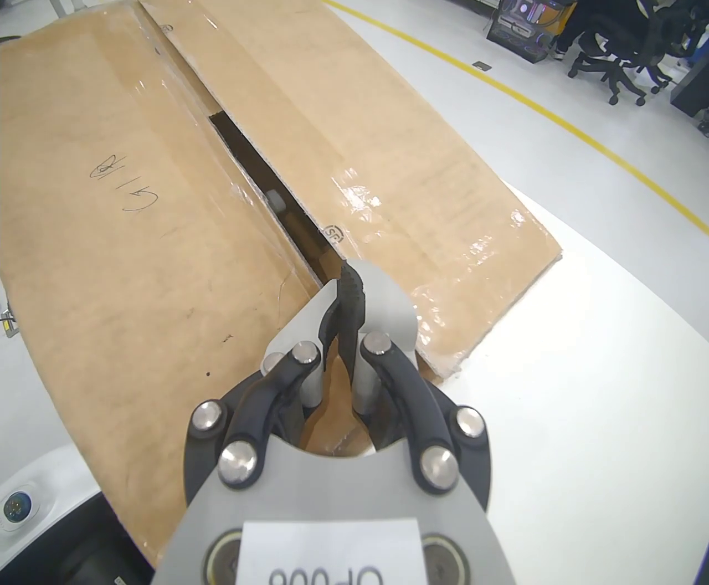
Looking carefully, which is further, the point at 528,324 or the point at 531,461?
the point at 528,324

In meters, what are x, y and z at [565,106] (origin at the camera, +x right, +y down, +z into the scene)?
(1.525, -1.223, 1.623)

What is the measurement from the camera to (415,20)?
2057mm

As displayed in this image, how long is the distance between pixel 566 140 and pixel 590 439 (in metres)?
1.930

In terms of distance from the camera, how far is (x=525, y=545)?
0.209 m

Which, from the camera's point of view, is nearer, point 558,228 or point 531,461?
point 531,461

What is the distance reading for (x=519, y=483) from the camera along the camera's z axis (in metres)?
0.230

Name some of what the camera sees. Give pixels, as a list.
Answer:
- box [127,232]

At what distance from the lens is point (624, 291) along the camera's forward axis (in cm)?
32.0

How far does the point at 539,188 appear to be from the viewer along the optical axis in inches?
50.05

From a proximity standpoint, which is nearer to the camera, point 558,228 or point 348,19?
point 558,228

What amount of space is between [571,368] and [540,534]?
163 millimetres

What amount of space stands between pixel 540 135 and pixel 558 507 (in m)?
1.919

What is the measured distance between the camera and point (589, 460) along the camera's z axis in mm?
238

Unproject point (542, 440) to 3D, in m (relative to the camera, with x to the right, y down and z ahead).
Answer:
(0.199, 0.150, 0.246)

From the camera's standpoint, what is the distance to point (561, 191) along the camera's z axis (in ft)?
4.165

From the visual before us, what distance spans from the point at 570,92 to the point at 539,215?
2322 millimetres

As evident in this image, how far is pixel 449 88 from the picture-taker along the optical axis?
1.615m
